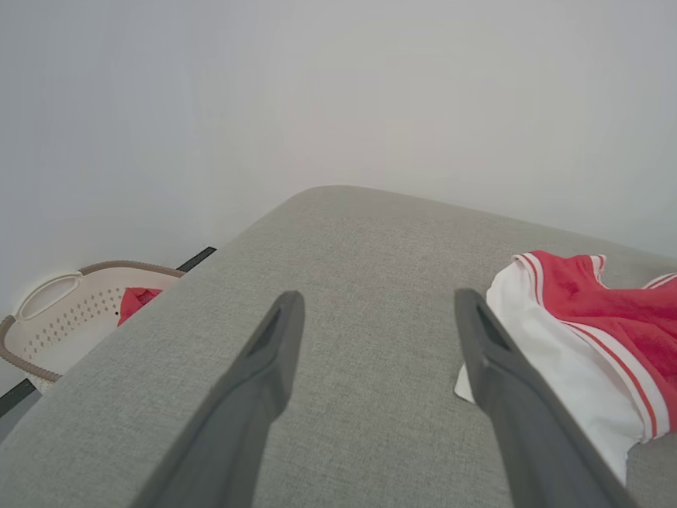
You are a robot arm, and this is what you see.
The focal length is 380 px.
quick q: the spot at (119,500) under 5 in from the cam? (yes/no) -> no
At what distance from the camera does the spot at (284,190) appear, in inches? No need to be exact. -> 32 in
If I'm looking through this camera, how far away is the spot at (215,96), in inches? No need to be exact. -> 30 in
What is the depth value of the spot at (627,106), in inches? No need to be exact. -> 20 in
